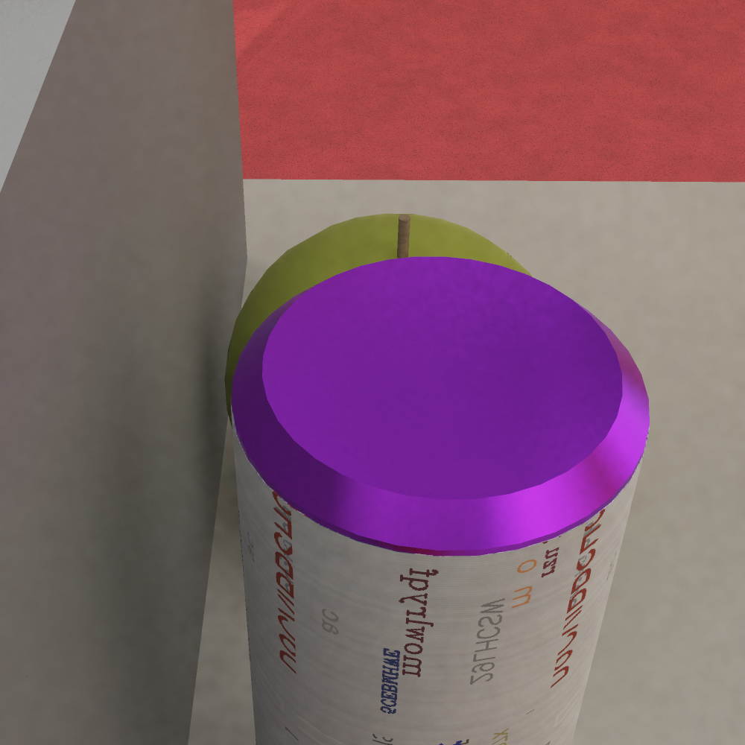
Operator: Along the viewing direction, how far away is point x=176, y=434 in m? Answer in a sentence.
Robot: It's about 0.238 m away.
Operator: the depth at point x=24, y=645 in m? Tell me briefly.
Robot: About 0.129 m.
Operator: Point x=559, y=106 or point x=427, y=426, which one's closer? Tell me briefly.
Robot: Should be point x=427, y=426.
Operator: Give me the depth of point x=338, y=447. (in m) Answer in a sentence.
Robot: Its depth is about 0.143 m.
Operator: From the camera, how far is point x=505, y=609 in m? Answer in a sentence.
Robot: Its depth is about 0.146 m.
Operator: What's the camera's distance to point x=596, y=230 in m? Tell me briefly.
Robot: Roughly 0.405 m.
